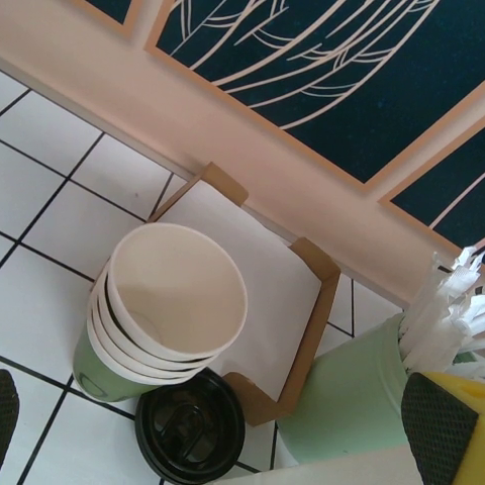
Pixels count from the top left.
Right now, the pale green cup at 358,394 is 26.7 cm from the gripper tips.
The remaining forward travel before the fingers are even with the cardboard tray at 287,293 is 31.5 cm.
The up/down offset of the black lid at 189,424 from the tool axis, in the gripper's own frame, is 20.8 cm down.
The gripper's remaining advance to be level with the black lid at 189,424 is 16.1 cm.
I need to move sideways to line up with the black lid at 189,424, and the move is 1.5 cm left.
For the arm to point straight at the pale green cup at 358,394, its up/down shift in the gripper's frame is 17.5 cm down.
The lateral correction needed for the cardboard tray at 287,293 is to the right.
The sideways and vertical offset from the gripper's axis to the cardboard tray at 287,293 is 9.2 cm right and 18.0 cm down.
